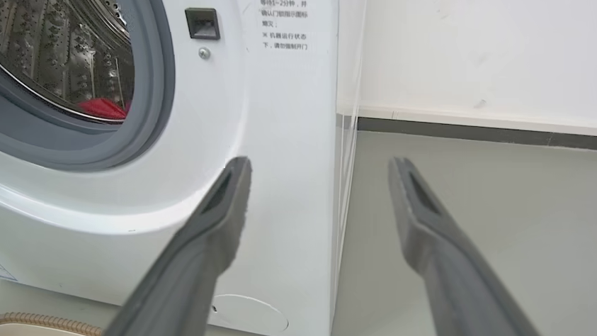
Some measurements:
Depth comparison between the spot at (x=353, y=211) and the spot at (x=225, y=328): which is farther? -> the spot at (x=353, y=211)
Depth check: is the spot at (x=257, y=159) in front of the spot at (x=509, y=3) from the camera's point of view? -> yes
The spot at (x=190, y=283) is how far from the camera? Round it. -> ~7 cm
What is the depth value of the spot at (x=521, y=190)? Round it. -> ~76 cm
